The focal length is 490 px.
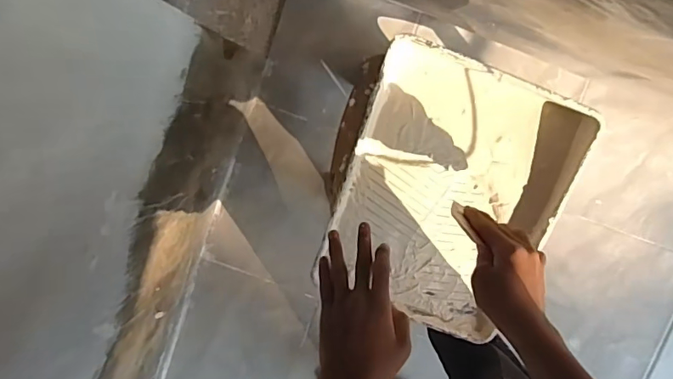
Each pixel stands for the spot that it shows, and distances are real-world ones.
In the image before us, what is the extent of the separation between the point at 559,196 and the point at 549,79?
0.560m

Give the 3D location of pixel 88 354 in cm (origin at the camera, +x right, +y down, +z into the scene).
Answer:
(-38.7, 25.9, 78.7)

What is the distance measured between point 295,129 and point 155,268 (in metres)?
0.424

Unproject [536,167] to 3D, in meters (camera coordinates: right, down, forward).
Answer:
(0.264, -0.029, 0.640)

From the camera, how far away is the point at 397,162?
67.6cm

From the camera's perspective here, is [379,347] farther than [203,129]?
No

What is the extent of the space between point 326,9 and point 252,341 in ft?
2.674

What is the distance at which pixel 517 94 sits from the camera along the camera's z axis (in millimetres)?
624

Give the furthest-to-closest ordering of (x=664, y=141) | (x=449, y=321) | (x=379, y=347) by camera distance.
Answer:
(x=664, y=141), (x=449, y=321), (x=379, y=347)

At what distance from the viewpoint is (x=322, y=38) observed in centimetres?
114.5

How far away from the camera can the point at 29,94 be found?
0.446 metres

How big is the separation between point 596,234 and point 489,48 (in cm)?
49.1

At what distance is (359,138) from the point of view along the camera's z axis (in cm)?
63.0

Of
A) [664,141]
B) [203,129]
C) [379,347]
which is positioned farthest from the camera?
[664,141]

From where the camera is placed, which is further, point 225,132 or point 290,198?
point 290,198

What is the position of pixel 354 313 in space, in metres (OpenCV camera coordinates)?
(0.019, 0.129, 0.508)

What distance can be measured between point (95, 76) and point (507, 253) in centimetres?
46.7

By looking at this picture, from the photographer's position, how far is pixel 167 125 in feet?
2.499

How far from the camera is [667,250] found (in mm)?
1076

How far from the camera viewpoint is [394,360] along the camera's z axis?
1.631 feet

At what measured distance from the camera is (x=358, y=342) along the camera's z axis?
493mm

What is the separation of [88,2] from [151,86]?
0.189m
